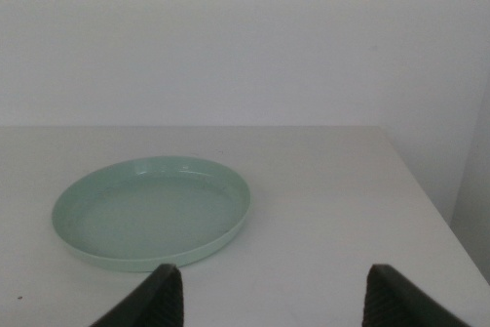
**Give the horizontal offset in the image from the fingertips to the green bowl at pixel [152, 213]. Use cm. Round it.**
left by 11 centimeters

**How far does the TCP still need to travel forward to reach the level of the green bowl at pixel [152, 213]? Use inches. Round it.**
around 12 inches

